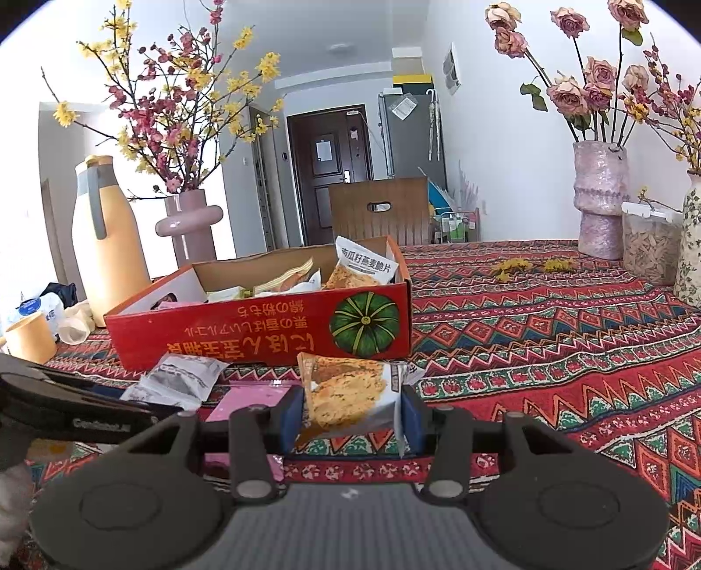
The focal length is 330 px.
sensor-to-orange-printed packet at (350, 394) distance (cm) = 13.5
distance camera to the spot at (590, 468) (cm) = 5.2
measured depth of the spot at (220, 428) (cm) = 8.7
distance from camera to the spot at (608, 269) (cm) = 43.9
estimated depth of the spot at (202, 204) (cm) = 57.4
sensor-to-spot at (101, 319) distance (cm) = 46.1
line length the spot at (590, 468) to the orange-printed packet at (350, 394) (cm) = 9.9
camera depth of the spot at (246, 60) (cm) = 265.5
